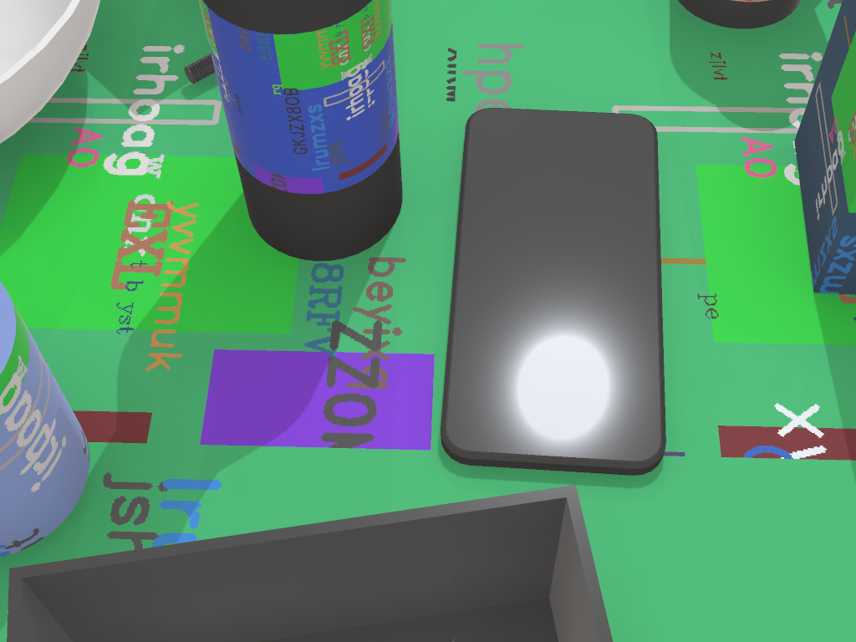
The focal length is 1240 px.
Taking depth into account, what's the distance between the surface at (x=237, y=588) and the phone at (x=557, y=295)? (Unit: mm) Reply in plain English.
The segment joining the surface at (x=237, y=588) and the phone at (x=557, y=295) has a length of 163 mm.

What distance separates the phone at (x=557, y=295) from the camera? (Unit: mm) Reply in plain English.
Looking through the camera, the phone at (x=557, y=295) is about 441 mm away.

Work out how far the surface at (x=206, y=63) is from the camera's viewpoint. (Unit: mm) Reply in plain English.
In camera coordinates, the surface at (x=206, y=63) has a depth of 504 mm.

Give me the range from the camera to the surface at (x=292, y=151). (Unit: mm) Reply in plain English.
The surface at (x=292, y=151) has a depth from the camera of 410 mm.

When you look at this photo, can you tell me which of the two, the surface at (x=645, y=392) or the surface at (x=237, y=588), is positioned farther away from the camera that took it? Reply in plain English.
Between the surface at (x=645, y=392) and the surface at (x=237, y=588), the object deeper in the scene is the surface at (x=645, y=392).

If I drew a straight line from the surface at (x=537, y=616) to the surface at (x=675, y=484), how long would it be? (Unit: mm) Reply in plain English.
The surface at (x=675, y=484) lies at a distance from the surface at (x=537, y=616) of about 66 mm.

What's the distance to the surface at (x=675, y=484) from the camera position? (Unit: mm) Reply in plain English.
From where the picture was taken, the surface at (x=675, y=484) is about 410 mm away.

